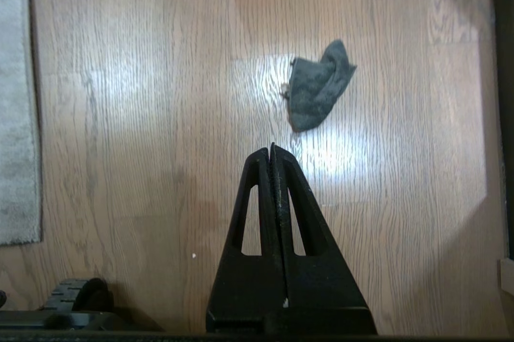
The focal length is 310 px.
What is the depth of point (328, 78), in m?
0.56
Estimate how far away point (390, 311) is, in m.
0.59
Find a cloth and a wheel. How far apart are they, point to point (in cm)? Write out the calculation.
Cloth: pixel (315, 87), depth ≈ 55.4 cm
Wheel: pixel (75, 294), depth ≈ 50.8 cm
Difference across the image ≈ 54.0 cm
Depth difference = 55.4 - 50.8 = 4.6 cm
Straight-line distance = √(difference across the image² + depth difference²) = √(54.0² + 4.6²) = 54.2 cm
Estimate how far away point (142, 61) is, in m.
0.62
